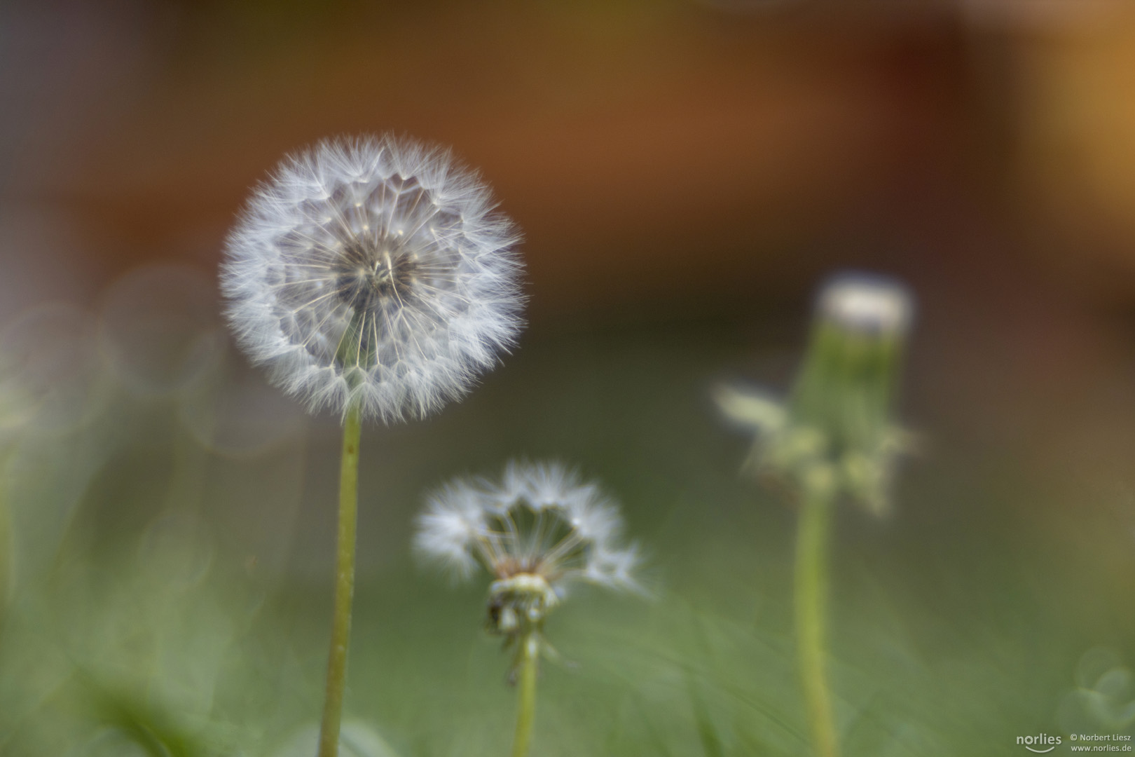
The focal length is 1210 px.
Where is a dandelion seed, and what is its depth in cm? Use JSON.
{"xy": [373, 277], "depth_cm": 17.5}
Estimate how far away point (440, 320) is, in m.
0.184
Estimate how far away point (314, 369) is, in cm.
17.4
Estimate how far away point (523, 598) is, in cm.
16.9
